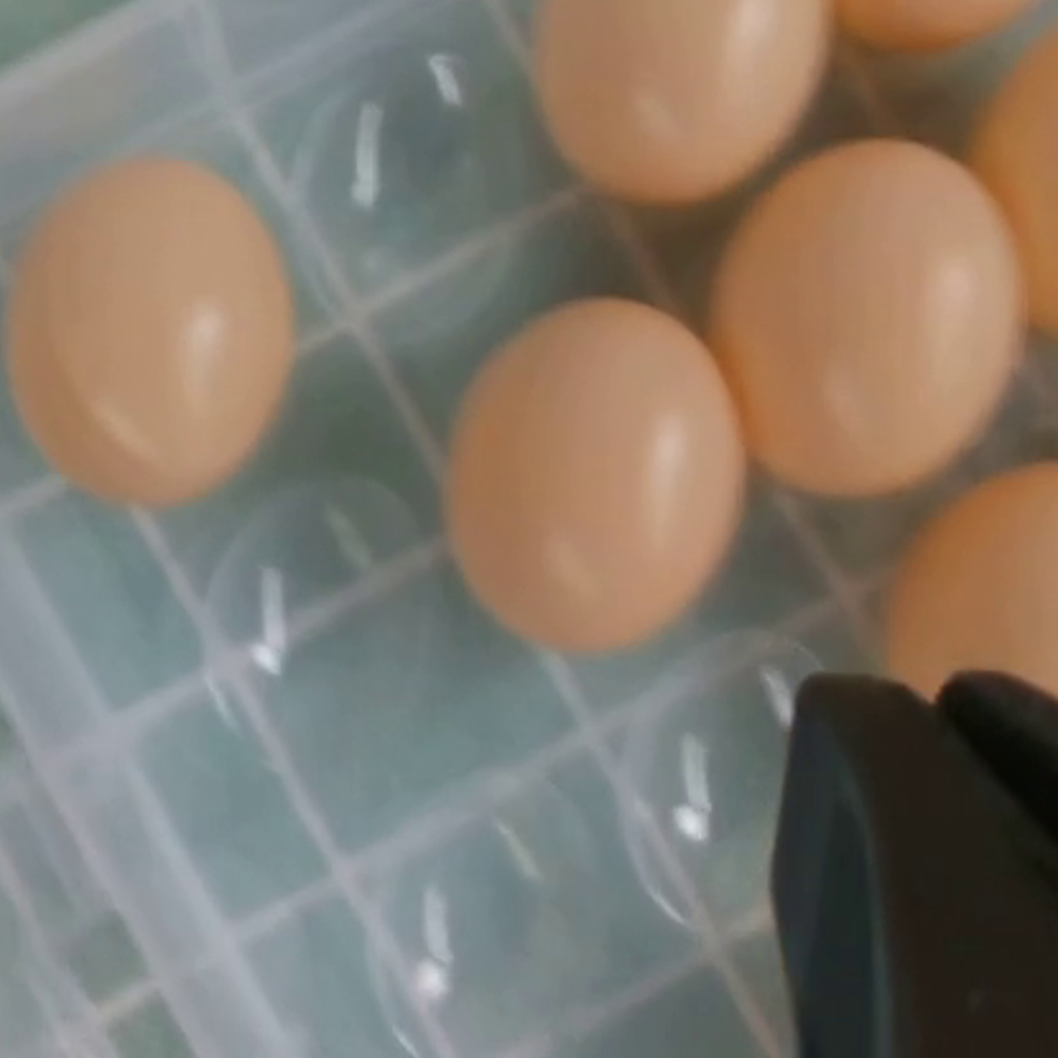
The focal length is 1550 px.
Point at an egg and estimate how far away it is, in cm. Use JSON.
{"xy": [684, 6], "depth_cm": 22.6}
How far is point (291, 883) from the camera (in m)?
0.250
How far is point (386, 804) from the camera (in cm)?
25.0
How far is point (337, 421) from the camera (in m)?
0.254
